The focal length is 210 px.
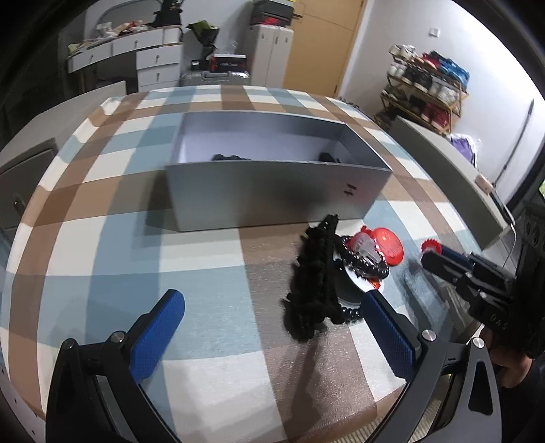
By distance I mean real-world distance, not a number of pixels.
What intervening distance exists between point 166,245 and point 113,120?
1.143 ft

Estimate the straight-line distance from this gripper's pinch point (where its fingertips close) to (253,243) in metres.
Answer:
0.046

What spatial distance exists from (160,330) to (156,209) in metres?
0.125

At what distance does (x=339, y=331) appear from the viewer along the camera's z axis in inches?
5.14

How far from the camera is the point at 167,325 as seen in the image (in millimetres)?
83

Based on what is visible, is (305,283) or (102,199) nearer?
(305,283)

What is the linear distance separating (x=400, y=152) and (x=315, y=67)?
2.123 m

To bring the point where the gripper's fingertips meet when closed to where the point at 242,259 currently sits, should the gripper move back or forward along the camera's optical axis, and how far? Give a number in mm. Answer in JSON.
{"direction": "forward", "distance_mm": 23}

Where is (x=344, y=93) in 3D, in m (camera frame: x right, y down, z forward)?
(0.865, -1.688, 2.020)

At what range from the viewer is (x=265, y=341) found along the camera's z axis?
0.120 m

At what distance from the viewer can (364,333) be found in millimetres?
131

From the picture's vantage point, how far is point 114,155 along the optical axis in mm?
207

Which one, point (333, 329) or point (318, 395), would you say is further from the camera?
point (333, 329)

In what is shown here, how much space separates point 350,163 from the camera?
0.698ft

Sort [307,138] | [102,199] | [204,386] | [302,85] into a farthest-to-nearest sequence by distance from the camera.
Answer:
[302,85]
[307,138]
[102,199]
[204,386]

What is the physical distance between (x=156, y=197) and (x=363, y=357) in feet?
0.723

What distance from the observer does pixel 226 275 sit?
0.471 feet

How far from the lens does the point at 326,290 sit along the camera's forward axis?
5.00 inches

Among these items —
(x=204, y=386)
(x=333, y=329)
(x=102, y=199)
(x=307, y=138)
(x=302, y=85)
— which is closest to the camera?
(x=204, y=386)

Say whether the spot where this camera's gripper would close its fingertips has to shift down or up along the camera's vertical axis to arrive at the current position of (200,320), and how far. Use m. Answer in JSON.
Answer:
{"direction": "down", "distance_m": 0.021}

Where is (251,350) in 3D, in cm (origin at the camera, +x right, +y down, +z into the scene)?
(-1.3, 7.2, 11.5)

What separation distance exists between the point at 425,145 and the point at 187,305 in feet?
1.916

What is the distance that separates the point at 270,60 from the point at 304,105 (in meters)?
1.266

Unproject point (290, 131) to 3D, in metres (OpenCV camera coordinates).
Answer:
(0.019, -0.111, 0.209)

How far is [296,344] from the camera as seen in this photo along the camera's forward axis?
121 millimetres

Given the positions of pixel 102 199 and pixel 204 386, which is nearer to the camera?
pixel 204 386

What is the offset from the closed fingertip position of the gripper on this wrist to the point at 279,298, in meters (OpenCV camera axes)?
(0.005, 0.010, 0.010)
